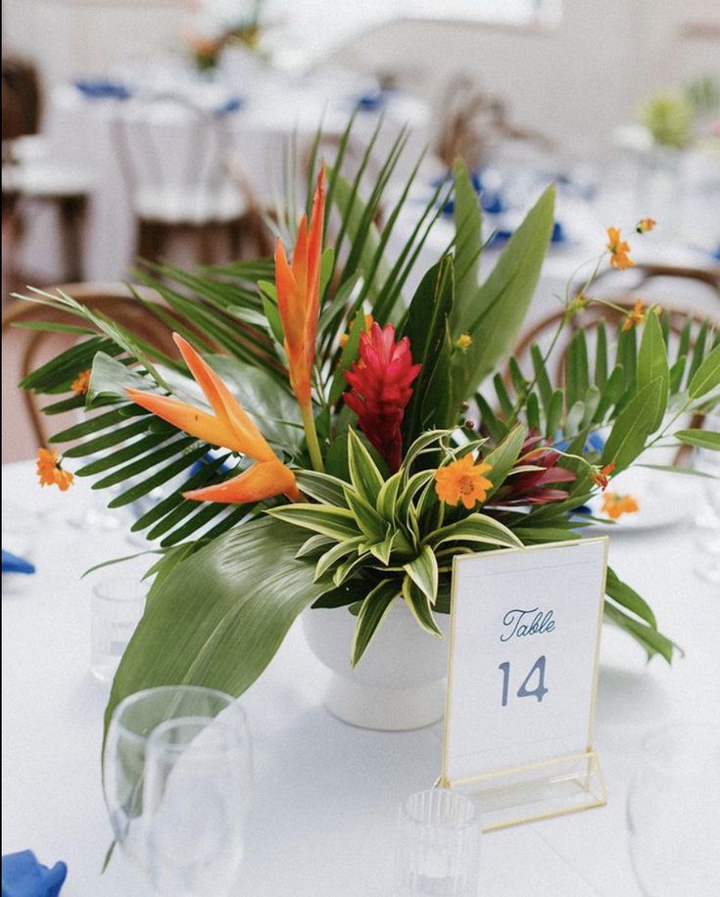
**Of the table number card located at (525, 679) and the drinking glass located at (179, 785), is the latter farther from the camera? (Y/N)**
N.

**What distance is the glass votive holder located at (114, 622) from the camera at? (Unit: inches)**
About 56.8 in.

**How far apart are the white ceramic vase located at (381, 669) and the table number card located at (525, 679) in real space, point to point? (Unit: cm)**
About 11.0 cm.

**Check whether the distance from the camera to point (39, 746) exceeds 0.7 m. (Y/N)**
Y.

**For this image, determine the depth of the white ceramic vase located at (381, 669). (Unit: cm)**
About 133.9 cm.

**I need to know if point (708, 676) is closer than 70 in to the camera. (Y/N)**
Y.

